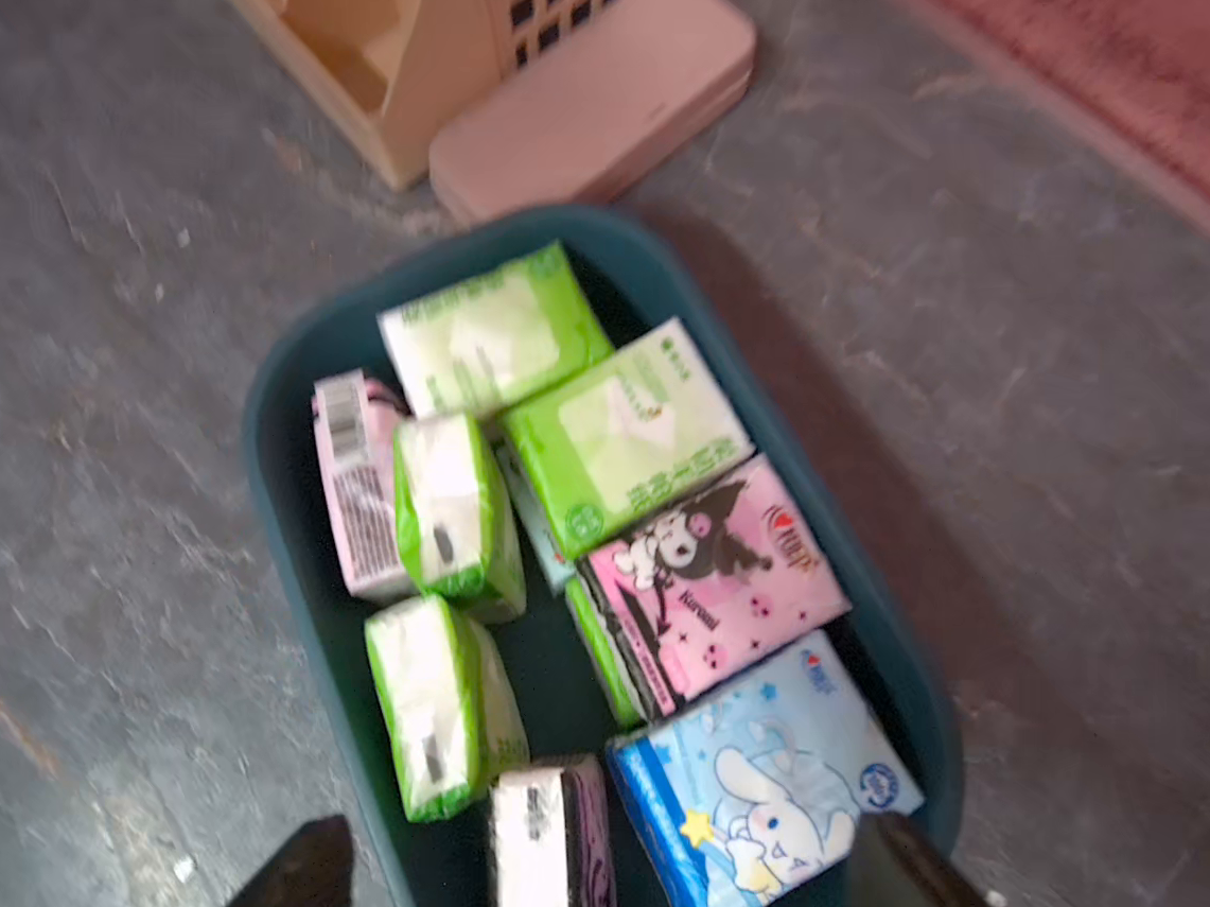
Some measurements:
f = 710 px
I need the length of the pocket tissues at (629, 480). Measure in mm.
That's around 73 mm.
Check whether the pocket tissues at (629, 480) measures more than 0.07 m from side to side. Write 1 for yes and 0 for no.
0
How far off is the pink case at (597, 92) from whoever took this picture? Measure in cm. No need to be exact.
The depth is 33 cm.
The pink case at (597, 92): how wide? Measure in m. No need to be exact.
It measures about 0.07 m.
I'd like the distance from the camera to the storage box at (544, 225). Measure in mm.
The storage box at (544, 225) sits about 269 mm away.
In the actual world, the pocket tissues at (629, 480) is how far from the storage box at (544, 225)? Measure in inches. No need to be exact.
About 4 in.
